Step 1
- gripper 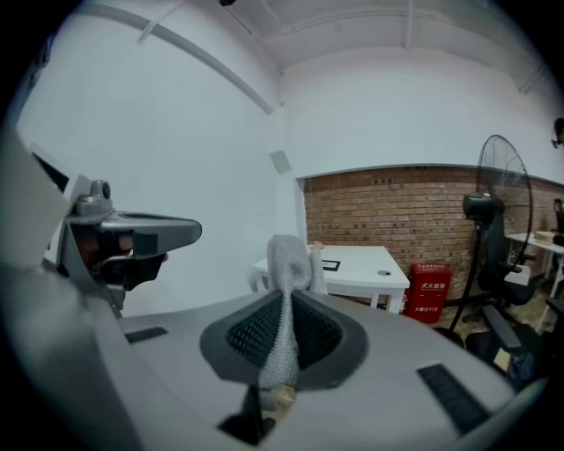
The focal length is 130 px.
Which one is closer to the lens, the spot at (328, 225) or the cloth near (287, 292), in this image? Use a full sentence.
Between the spot at (328, 225) and the cloth near (287, 292), the one that comes first in depth is the cloth near (287, 292).
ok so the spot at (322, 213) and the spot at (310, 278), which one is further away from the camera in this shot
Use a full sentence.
Of the spot at (322, 213) and the spot at (310, 278), the one sitting further away is the spot at (322, 213).
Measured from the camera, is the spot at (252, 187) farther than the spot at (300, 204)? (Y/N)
N
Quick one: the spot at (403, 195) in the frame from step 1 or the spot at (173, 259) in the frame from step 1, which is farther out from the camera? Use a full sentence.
Between the spot at (173, 259) in the frame from step 1 and the spot at (403, 195) in the frame from step 1, the more distant from the lens is the spot at (403, 195) in the frame from step 1.
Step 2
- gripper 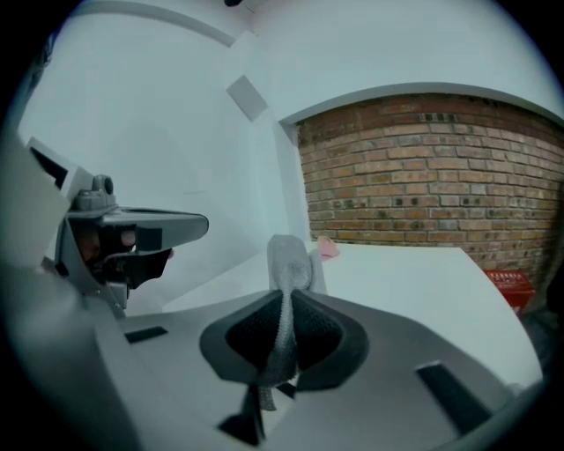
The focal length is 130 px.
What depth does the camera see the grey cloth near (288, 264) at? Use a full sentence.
From the lens, the grey cloth near (288, 264) is about 4.6 inches away.
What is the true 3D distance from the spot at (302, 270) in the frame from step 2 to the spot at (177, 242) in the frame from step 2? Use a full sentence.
As the crow flies, the spot at (302, 270) in the frame from step 2 to the spot at (177, 242) in the frame from step 2 is 4.6 inches.
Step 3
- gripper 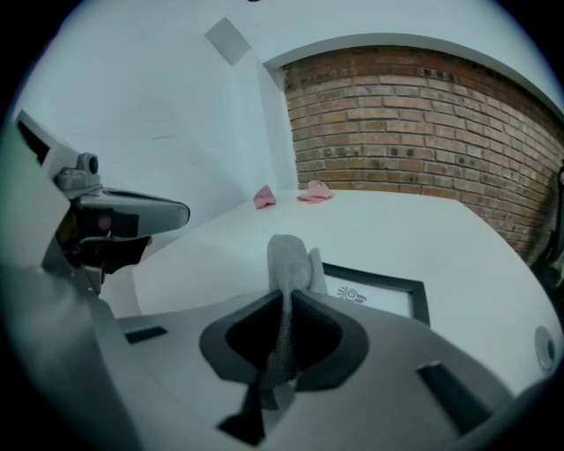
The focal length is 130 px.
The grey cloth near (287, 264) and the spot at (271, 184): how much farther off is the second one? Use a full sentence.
Compared with the grey cloth near (287, 264), the spot at (271, 184) is farther from the lens by 19.6 inches.
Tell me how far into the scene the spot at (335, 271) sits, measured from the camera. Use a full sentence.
The spot at (335, 271) has a depth from the camera of 5.6 inches.
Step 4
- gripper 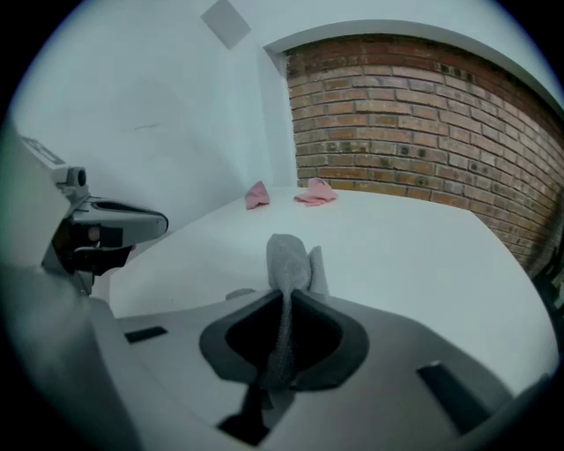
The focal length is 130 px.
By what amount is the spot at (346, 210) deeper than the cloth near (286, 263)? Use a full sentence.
Along the depth axis, the spot at (346, 210) lies beyond the cloth near (286, 263) by 6.7 inches.
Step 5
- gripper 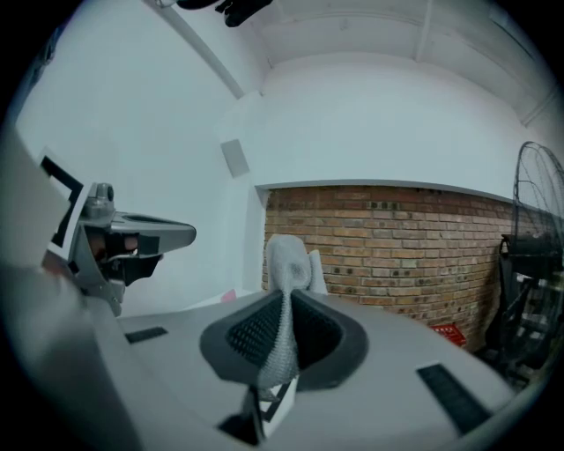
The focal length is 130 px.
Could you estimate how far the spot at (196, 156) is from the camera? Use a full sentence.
From where the picture was taken, the spot at (196, 156) is about 22.3 inches away.
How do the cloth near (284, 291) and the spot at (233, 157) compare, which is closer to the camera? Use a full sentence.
Between the cloth near (284, 291) and the spot at (233, 157), the one closer to the camera is the cloth near (284, 291).
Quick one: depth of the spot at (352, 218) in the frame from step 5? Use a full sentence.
The distance between the lens and the spot at (352, 218) in the frame from step 5 is 30.1 inches.
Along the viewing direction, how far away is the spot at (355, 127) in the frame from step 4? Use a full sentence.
In camera coordinates, the spot at (355, 127) in the frame from step 4 has a depth of 17.8 inches.
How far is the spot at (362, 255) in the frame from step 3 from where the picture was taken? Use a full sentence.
In camera coordinates, the spot at (362, 255) in the frame from step 3 has a depth of 6.6 inches.
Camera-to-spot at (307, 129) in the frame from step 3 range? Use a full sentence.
Seen from the camera, the spot at (307, 129) in the frame from step 3 lies at a depth of 23.6 inches.
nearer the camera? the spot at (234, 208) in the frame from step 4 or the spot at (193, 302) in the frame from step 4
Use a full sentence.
The spot at (234, 208) in the frame from step 4 and the spot at (193, 302) in the frame from step 4 differ in depth, and the closer of them is the spot at (193, 302) in the frame from step 4.
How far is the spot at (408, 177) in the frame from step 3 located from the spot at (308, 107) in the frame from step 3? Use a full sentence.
The vector from the spot at (408, 177) in the frame from step 3 to the spot at (308, 107) in the frame from step 3 has a length of 23.4 inches.
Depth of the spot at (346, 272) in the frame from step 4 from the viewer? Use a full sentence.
The estimated depth of the spot at (346, 272) in the frame from step 4 from the camera is 5.7 inches.
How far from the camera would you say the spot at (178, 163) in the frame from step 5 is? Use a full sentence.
The spot at (178, 163) in the frame from step 5 appears at a camera distance of 18.8 inches.
